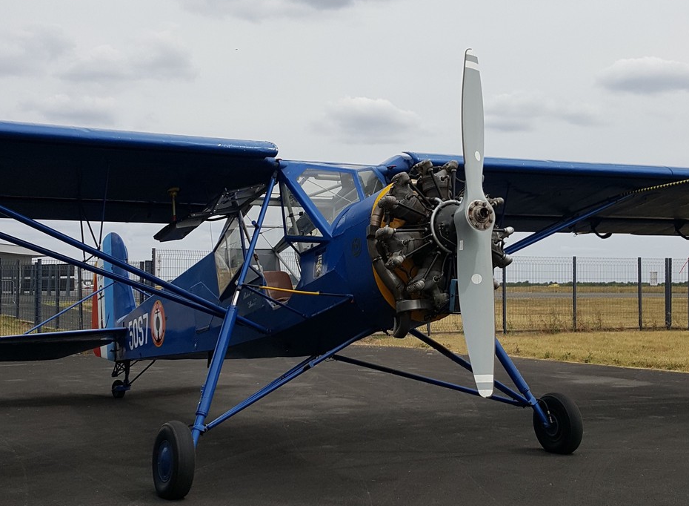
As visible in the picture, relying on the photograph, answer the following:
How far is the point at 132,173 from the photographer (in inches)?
307

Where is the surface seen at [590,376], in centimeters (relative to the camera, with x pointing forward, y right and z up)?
(1257, 418, -209)

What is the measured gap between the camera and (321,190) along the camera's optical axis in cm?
688

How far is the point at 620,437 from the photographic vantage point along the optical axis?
7.24 meters

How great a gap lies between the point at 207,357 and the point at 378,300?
378 cm

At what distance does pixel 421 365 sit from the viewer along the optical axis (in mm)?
14733

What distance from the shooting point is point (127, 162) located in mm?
7383

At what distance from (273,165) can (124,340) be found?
4.98 meters

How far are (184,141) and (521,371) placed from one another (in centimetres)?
853

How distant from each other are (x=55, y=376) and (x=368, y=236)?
10.2 metres

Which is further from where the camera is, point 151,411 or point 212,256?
point 151,411

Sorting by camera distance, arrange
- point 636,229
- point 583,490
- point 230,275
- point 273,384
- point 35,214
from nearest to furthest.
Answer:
point 583,490 → point 273,384 → point 230,275 → point 35,214 → point 636,229

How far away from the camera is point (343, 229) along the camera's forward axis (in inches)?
238

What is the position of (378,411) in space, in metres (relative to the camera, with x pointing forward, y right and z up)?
(9.32, 0.43, -1.98)

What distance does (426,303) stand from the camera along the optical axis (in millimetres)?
5450

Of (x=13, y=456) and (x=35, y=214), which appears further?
(x=35, y=214)

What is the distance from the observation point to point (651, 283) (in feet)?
79.2

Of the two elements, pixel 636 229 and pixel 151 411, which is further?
pixel 636 229

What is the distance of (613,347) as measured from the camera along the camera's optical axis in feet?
56.7

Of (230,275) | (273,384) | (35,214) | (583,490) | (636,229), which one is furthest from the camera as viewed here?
(636,229)

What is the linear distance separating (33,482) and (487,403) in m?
5.76

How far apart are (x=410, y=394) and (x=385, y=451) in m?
4.10

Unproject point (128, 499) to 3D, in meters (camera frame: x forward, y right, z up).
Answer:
(5.33, -1.53, -1.75)
